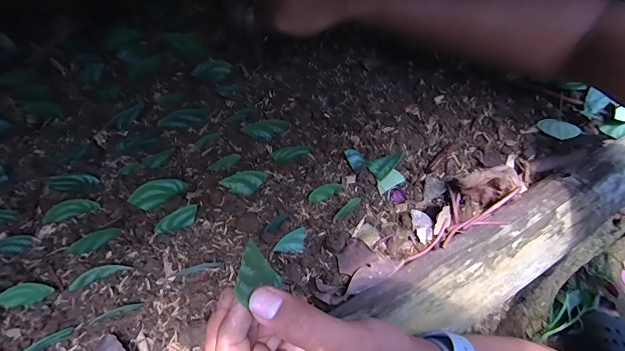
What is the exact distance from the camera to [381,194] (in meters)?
0.350

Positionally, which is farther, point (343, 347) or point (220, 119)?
point (220, 119)

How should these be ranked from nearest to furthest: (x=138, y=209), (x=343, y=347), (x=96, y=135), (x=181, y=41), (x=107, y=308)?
(x=343, y=347)
(x=107, y=308)
(x=138, y=209)
(x=96, y=135)
(x=181, y=41)

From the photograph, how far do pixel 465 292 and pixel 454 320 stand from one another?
0.083 ft

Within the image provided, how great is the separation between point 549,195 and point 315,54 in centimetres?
32.8

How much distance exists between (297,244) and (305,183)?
0.226 ft

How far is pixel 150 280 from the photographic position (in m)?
0.314

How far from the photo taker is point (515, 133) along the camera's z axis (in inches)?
15.33

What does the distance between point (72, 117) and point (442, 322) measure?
46.6 cm

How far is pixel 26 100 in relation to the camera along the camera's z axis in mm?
425

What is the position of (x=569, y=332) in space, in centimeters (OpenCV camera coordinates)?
(47.1, 28.8, 61.4)

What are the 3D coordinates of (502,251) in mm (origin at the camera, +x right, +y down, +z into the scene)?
(171, 69, 303)

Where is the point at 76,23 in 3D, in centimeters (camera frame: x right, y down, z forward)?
(-33.9, -21.9, 48.3)

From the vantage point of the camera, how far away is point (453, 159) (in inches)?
14.82

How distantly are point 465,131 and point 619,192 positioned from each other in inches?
6.30

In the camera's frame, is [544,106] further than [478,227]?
Yes

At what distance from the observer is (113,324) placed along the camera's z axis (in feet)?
0.972

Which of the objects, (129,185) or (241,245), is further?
(129,185)

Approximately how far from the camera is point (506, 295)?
0.980 ft

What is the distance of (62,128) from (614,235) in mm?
766

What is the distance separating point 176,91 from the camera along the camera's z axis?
0.421m

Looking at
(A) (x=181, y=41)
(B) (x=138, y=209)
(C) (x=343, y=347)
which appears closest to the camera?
(C) (x=343, y=347)

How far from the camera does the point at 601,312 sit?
0.620 m
